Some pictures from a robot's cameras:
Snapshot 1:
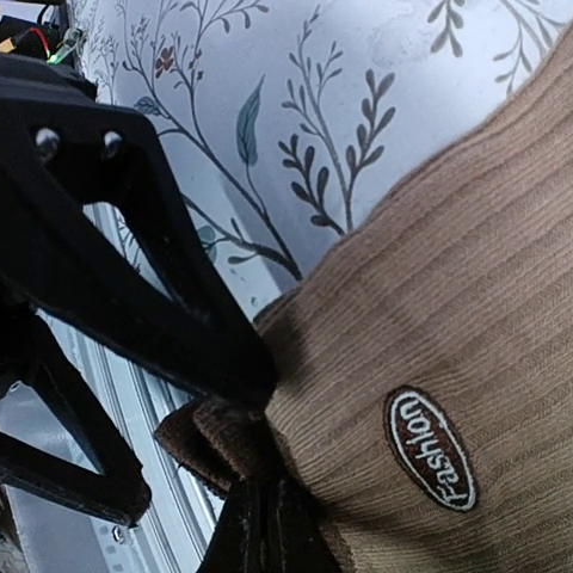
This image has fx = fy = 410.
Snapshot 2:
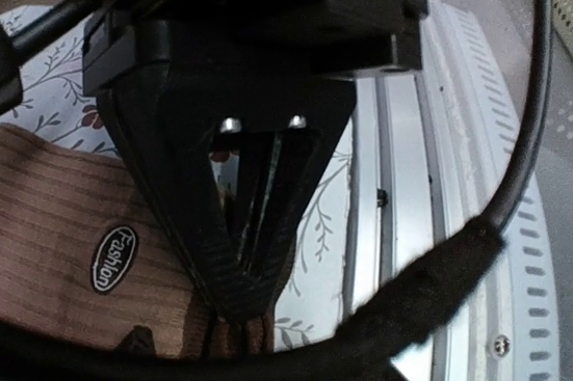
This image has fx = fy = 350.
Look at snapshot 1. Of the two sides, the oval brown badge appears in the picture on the right.
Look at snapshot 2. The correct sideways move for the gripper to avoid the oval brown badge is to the right.
